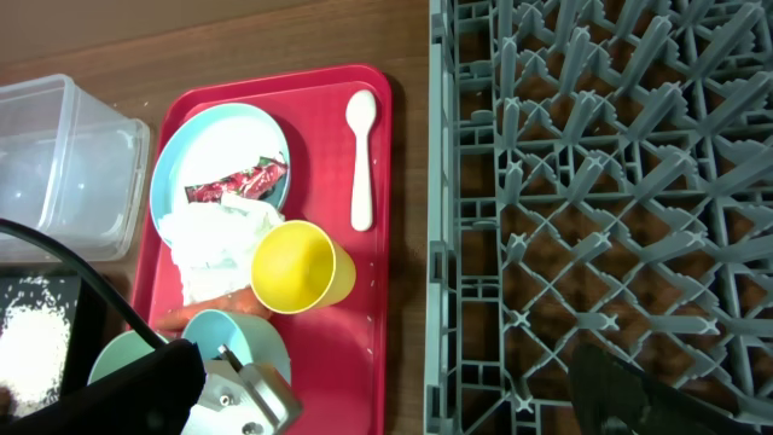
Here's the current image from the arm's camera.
Suppose the image is mirrored so that its left and right trade places. Is the carrot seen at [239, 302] then on the left or right side?
A. left
B. right
B
To bring the carrot to the middle of the view, should the image content be dragged right or left?
A. right
B. left
A
From the camera's view, to sweep the yellow cup away from the gripper, do you sweep to the left?
A. yes
B. no
A
From the camera's view, to sweep the yellow cup away from the gripper, do you sweep to the right?
A. yes
B. no
B
